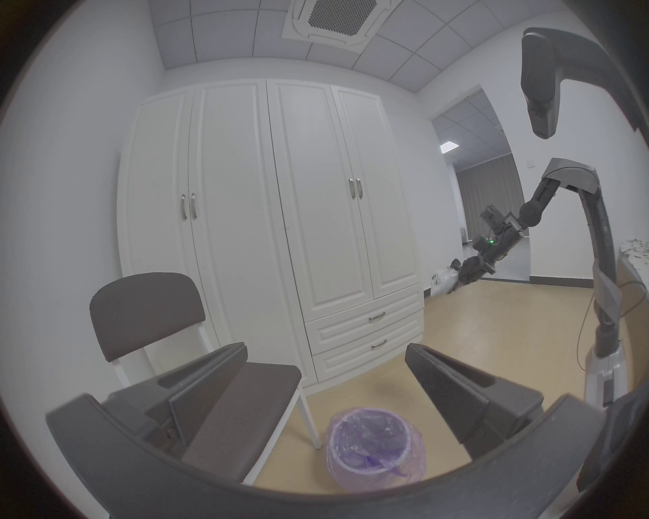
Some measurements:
Camera distance of point column 188, row 181? (in inches) A rough figure will do. Answer: 24
How far off is point column 200, row 294 from point column 323, row 379? (in inches) A rough figure will do. Answer: 29
Give the depth of point column 323, row 379 relative to the camera. (in inches) A rough figure will do. Answer: 33
What depth does the camera see point column 418, row 288 at? (in inches) A rough figure will do. Answer: 41
What depth would a depth sensor at the camera report for point column 200, row 294? (in inches) A rough figure will do. Answer: 25
depth from camera for point column 322, row 282
(in inches) A rough figure will do. Answer: 32
Is point column 295, row 149 at less than 50 inches from the camera? Answer: yes
For this image, determine the depth of point column 369, row 296. (in inches) A rough figure will do. Answer: 36
